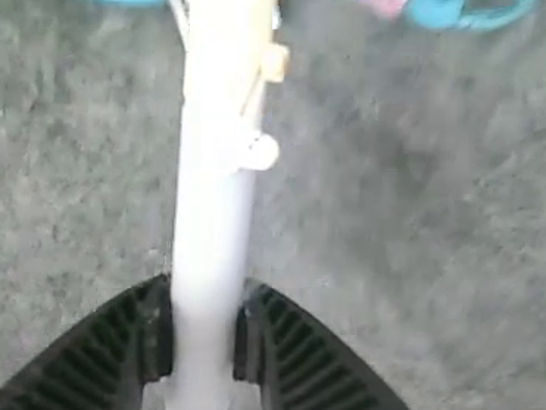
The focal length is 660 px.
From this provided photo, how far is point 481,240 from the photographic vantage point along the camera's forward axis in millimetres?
224

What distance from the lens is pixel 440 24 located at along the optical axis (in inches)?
7.98

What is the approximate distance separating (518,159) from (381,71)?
0.178 ft

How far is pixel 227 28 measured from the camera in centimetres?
9.8

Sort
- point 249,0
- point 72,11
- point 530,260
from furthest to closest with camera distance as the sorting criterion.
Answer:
point 530,260
point 72,11
point 249,0

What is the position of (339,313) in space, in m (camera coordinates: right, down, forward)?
(0.022, 0.037, 0.227)

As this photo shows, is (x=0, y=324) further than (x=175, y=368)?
Yes

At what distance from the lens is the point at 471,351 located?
9.26 inches

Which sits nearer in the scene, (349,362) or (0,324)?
(349,362)

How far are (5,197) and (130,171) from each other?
4.0cm

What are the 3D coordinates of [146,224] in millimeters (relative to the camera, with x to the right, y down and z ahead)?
(-41, 6, 212)

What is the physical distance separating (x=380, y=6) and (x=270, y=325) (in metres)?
0.117

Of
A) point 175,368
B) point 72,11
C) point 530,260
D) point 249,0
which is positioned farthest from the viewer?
point 530,260

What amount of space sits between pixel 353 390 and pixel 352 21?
0.129 metres

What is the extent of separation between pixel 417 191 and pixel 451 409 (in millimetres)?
82

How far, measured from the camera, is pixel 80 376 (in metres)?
0.102

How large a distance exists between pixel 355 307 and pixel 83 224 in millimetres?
95

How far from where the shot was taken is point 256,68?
0.103 meters

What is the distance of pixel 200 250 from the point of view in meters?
0.118

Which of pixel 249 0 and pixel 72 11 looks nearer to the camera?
pixel 249 0

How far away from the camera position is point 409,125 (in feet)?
0.692

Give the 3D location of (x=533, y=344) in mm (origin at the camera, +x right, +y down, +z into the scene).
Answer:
(91, 49, 237)

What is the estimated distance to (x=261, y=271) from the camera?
220 mm
